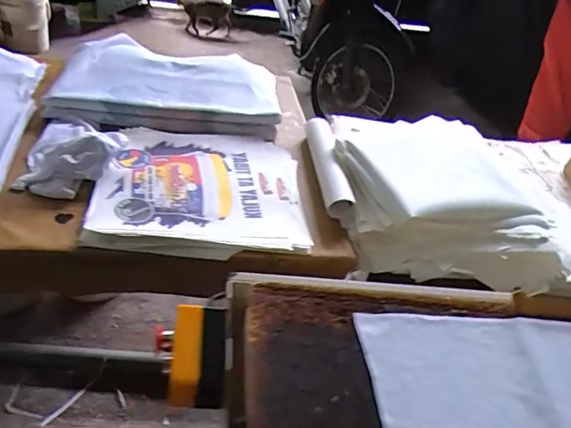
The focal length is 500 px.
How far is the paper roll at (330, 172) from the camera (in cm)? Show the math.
Edge pixels: (311, 119), (346, 227)
Physical size ≈ 25.2 cm
Size in pixels = √((346 − 311)² + (227 − 119)²) = 114 px
Distance = focal length × physical size ÷ size in pixels = 500 × 25.2 ÷ 114 = 110.5 cm
